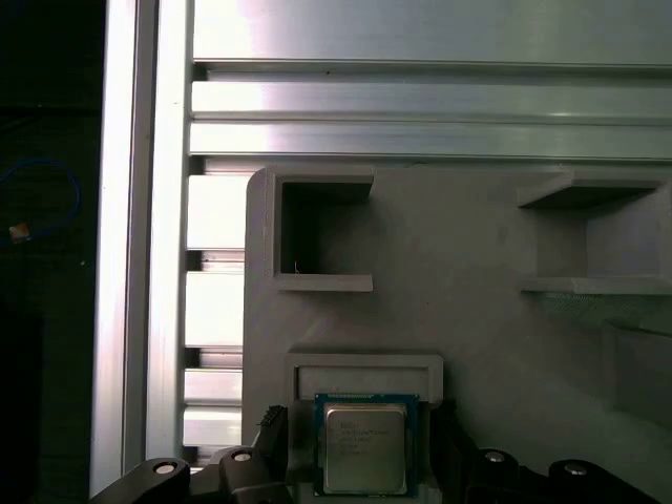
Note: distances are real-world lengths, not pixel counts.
<question>What distance separates point <488, 203> from point <477, 162>?</question>
<answer>approximately 20 mm</answer>
<question>How much distance separates the camera from point <632, 165>?</question>
<answer>approximately 172 mm</answer>
<question>Is distance camera to point <246, 127> smaller than 79 mm?</question>
<answer>no</answer>
<question>How far back from the lens is point <191, 194>?</question>
<answer>approximately 172 mm</answer>
<question>depth of point <477, 162></question>
<answer>approximately 172 mm</answer>
<question>camera to point <483, 360> distance pls</question>
<answer>approximately 162 mm</answer>
<question>Tell me the distance from the viewpoint to point <138, 24>.</question>
<answer>approximately 173 mm</answer>
